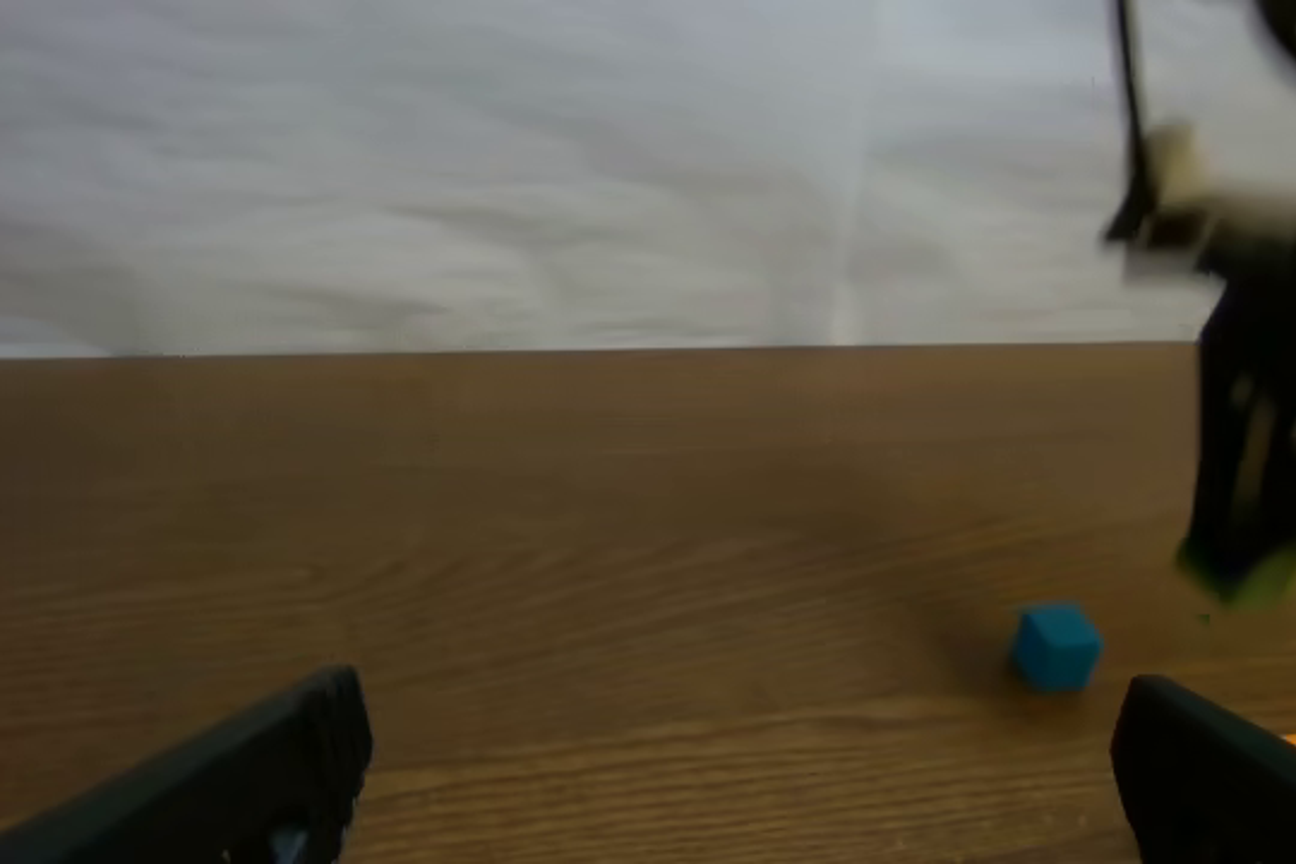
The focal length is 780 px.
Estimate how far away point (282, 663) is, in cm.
32.4
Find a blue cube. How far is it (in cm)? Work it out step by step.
Position in the image: (1054, 651)
Edge pixels: (1014, 646), (1100, 646)
Span in pixels = 1100 - 1014 = 86 px
True span: about 3.6 cm
Depth = focal length * true span / span in pixels = 780 * 3.6 / 86 = 32.7 cm
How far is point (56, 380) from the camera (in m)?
0.522
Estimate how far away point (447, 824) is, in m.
0.269
